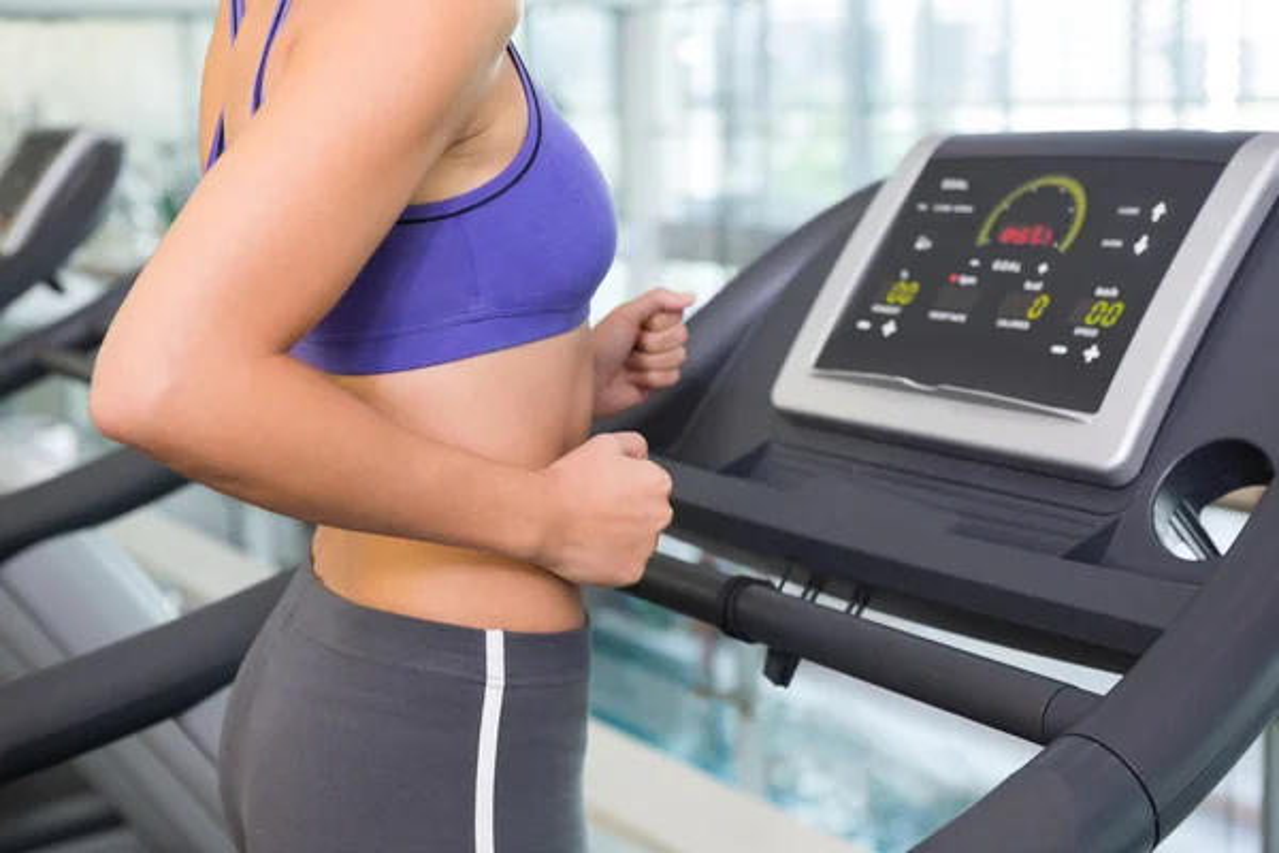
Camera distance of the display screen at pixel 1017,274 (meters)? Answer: 1.901
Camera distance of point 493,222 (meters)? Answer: 1.494
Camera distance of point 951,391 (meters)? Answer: 1.884
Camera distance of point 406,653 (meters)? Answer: 1.535
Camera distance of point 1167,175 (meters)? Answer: 1.854
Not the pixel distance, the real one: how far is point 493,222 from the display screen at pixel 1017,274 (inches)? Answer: 22.2
